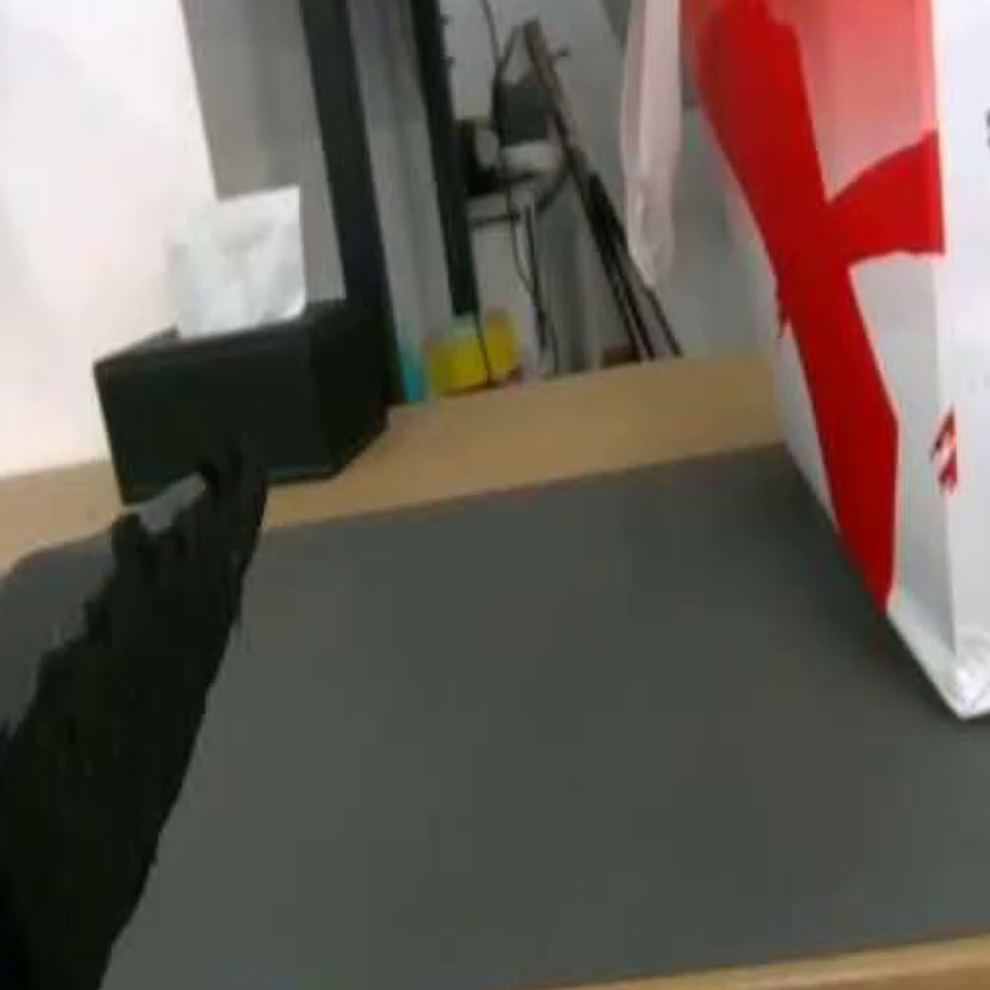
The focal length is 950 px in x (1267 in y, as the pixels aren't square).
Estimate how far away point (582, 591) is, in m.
0.516
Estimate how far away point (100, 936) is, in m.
0.085
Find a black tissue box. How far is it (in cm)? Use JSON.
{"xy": [284, 388], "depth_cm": 75.6}
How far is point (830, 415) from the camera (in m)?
0.386
